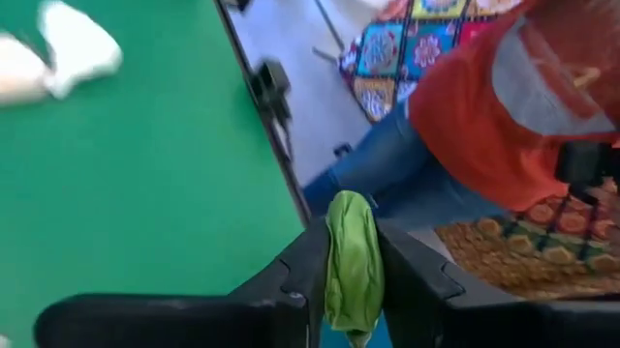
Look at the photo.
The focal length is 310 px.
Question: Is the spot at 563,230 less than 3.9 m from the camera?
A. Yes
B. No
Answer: A

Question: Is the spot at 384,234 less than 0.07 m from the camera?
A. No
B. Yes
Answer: A

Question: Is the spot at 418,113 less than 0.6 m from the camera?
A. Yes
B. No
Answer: B

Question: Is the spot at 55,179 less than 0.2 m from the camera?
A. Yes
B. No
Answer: B

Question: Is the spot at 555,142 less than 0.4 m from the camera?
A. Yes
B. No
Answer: B

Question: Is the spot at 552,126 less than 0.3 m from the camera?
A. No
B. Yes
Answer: A

